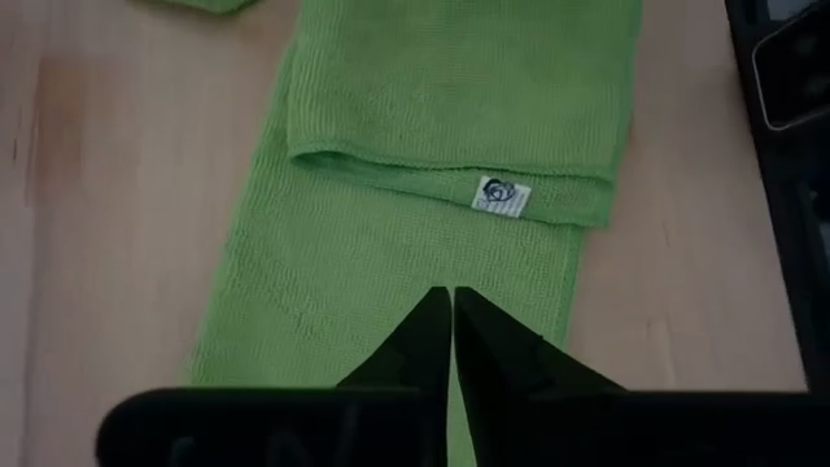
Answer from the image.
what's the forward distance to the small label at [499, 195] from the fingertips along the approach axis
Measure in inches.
3.3

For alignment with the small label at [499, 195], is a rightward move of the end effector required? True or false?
True.

